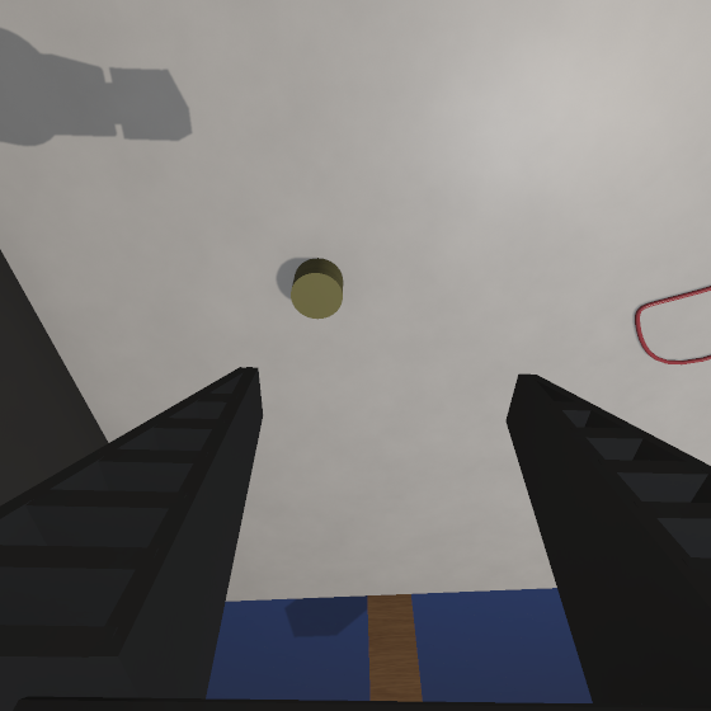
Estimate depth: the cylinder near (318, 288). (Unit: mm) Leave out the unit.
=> 391
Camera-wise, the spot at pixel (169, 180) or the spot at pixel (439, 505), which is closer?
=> spot at pixel (169, 180)
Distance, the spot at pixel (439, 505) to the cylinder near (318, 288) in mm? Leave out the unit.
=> 385
